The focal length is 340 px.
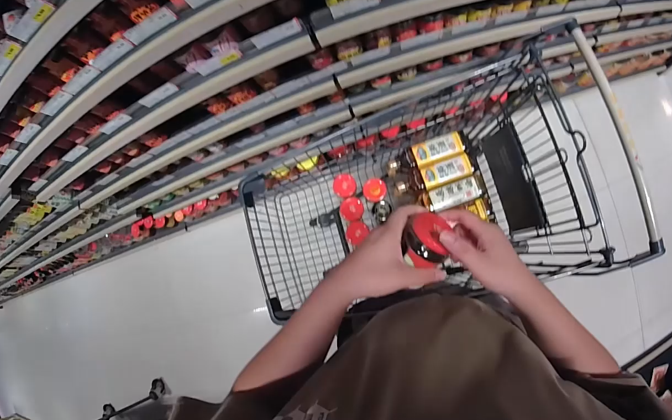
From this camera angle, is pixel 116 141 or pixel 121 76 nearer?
pixel 121 76

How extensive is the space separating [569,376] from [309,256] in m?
0.819

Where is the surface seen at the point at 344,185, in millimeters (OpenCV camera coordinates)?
(24, -69, 944)

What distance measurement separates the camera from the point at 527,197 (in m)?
0.704

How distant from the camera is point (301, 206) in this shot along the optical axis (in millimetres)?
1050

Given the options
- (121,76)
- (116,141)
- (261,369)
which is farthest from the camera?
(116,141)

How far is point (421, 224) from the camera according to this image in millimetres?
417

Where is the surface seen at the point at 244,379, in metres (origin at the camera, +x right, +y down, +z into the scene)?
(-0.125, 0.225, 0.401)

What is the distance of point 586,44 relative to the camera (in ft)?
1.553

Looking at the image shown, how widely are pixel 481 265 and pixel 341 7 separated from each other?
49.5cm

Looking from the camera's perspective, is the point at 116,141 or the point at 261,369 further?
the point at 116,141

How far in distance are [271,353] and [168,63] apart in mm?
546

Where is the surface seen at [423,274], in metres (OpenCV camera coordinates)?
(0.107, 0.081, 0.408)

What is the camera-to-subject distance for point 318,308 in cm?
40.3

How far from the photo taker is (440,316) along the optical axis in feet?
1.297

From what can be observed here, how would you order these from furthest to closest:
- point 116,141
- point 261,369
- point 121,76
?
point 116,141 > point 121,76 > point 261,369

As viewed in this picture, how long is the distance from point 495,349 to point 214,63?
660mm

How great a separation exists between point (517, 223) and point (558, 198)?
189 mm

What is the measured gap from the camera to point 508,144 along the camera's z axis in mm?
725

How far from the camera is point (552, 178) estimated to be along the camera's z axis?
0.605 meters

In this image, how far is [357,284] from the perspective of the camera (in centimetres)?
40.8

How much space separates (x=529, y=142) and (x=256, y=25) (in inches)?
24.47
